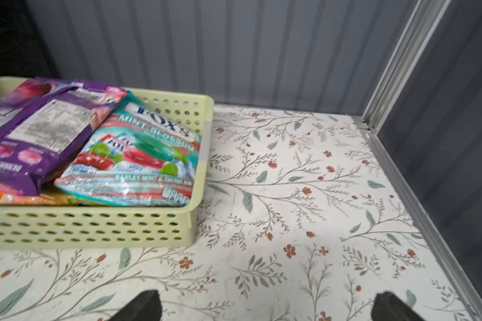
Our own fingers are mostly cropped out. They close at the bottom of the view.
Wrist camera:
### Robot, how far forward along the gripper's axis is the basket seen at (6, 234) from your fingertips? Roughly is fine. Say it as you would aloud.
one hundred twelve millimetres

### Robot, how far forward along the gripper's axis is the purple candy bag seen at (17, 145) from your fingertips? Roughly is fine. Say it as you would aloud.
one hundred forty-six millimetres

### how far is the purple candy bag seen at (17, 145) off the gripper centerline, left or right? Roughly is fine. Say it as you would aloud.
left by two hundred fifty millimetres

